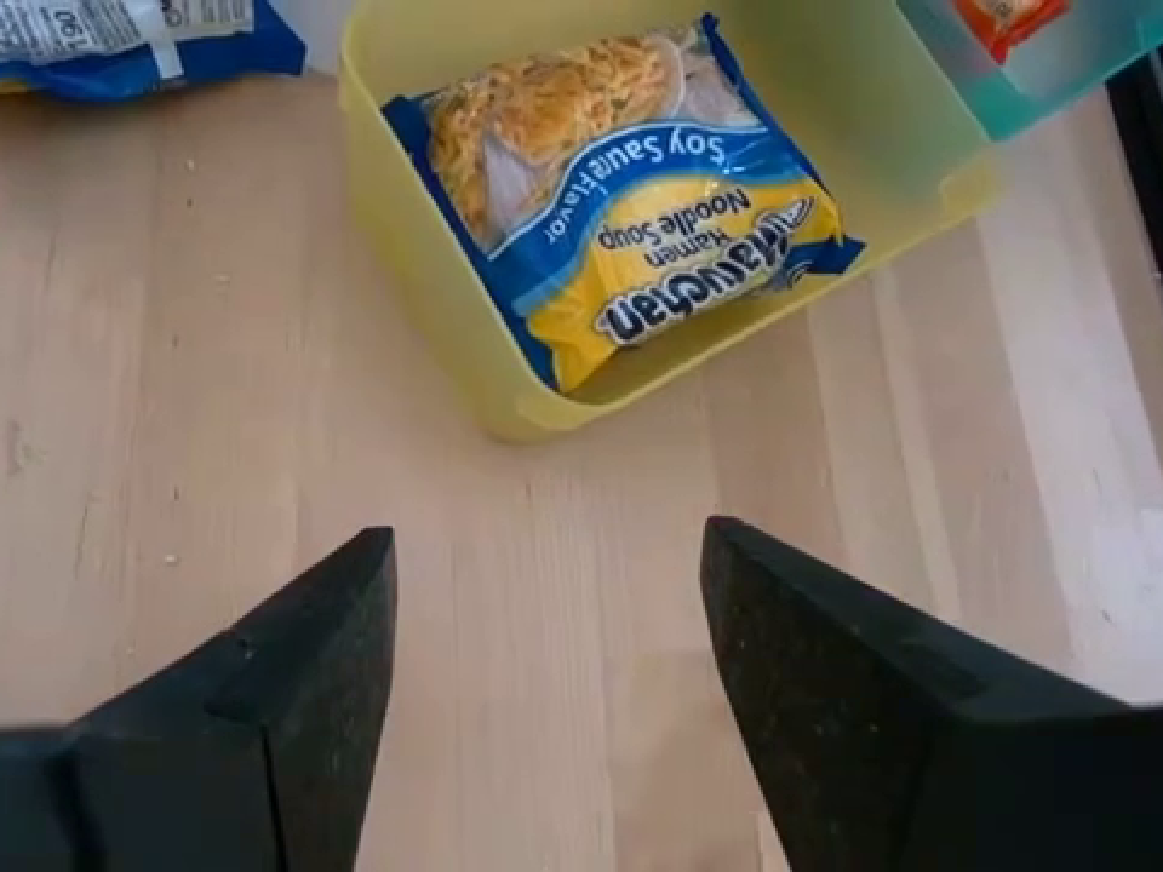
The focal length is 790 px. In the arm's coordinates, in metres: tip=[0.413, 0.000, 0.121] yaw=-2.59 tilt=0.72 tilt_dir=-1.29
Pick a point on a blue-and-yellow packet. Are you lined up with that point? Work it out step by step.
Blue-and-yellow packet: at (631, 207)
Going straight down, the gripper lands at: (406, 639)
Error right in the image ≈ 0.061 m
Error up in the image ≈ 0.130 m
Image right, in the arm's axes = (cos(yaw), sin(yaw)) = (cos(-2.59), sin(-2.59)) = (-0.852, -0.524)
Image up, in the arm's axes = (-sin(yaw), cos(yaw)) = (0.524, -0.852)
Move = error right × image right + error up × image up = 0.061 × (-0.852, -0.524) + 0.130 × (0.524, -0.852) = (0.016, -0.143) m
New position = tip + move = (0.413, 0.000) + (0.016, -0.143) = (0.429, -0.143) m
Distance to move = √(0.016² + (-0.143)²) = 0.144 m
Lined up (within 0.02 m)? 0.144 ≥ 0.02, so no
